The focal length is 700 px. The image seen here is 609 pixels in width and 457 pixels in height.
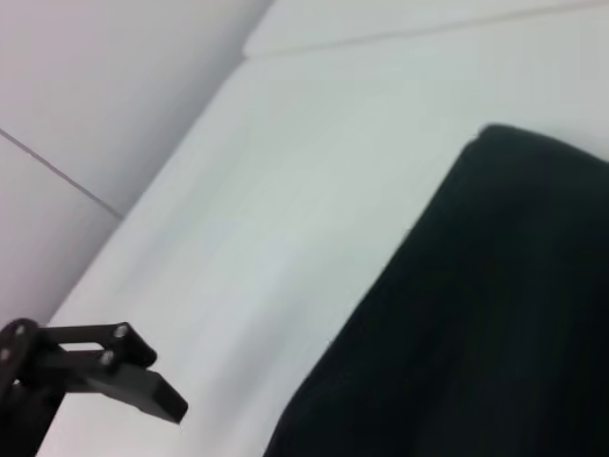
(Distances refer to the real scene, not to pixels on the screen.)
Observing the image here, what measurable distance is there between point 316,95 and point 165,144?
0.917 feet

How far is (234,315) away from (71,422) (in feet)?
0.573

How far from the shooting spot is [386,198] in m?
0.453

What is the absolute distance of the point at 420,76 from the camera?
51.1cm

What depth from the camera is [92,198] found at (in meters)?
0.800

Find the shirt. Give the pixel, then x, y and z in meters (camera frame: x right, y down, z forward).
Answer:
(539, 315), at (0.101, 0.038, 0.301)

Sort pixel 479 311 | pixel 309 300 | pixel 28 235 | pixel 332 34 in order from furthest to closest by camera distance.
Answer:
pixel 28 235
pixel 332 34
pixel 309 300
pixel 479 311

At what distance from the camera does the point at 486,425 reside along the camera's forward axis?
290mm

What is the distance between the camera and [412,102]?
1.637ft

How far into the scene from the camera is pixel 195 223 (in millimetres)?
624

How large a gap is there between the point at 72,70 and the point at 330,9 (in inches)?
11.13

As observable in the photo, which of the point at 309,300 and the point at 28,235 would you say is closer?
the point at 309,300

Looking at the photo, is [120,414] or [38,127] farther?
[38,127]

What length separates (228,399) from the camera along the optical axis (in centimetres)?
44.5

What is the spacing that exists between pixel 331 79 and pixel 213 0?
28.4 cm

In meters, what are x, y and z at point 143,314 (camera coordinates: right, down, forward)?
(-0.132, 0.071, 0.590)

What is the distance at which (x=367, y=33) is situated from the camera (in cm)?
61.0

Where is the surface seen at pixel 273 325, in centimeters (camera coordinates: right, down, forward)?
(-2.0, 6.2, 45.8)
